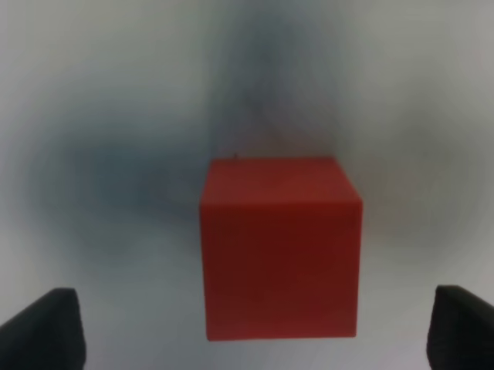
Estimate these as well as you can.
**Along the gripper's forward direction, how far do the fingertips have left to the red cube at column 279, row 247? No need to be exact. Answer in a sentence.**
The approach-axis offset between the TCP and the red cube at column 279, row 247 is 0.02 meters.

